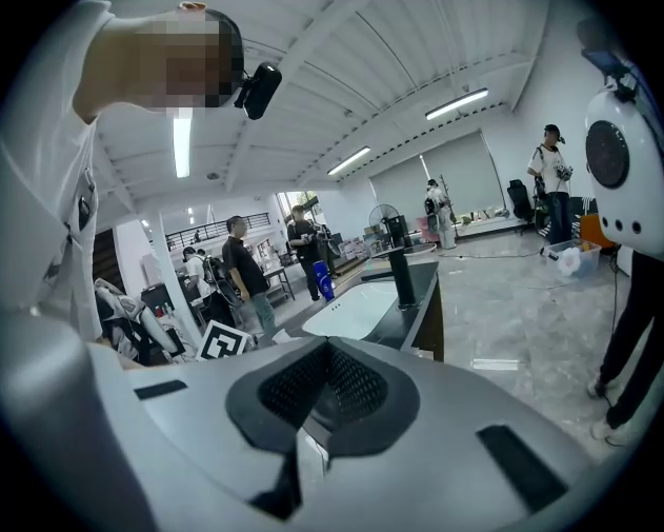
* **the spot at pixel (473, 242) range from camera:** 9.6ft
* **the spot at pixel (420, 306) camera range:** 1.4ft
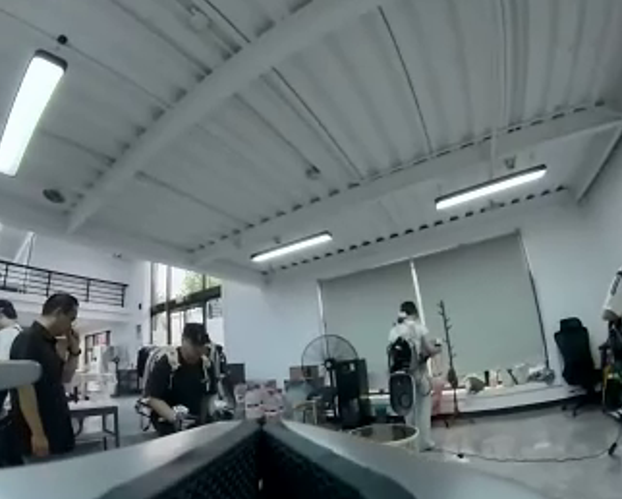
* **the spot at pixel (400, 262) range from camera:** 15.9ft
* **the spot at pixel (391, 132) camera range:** 8.1ft
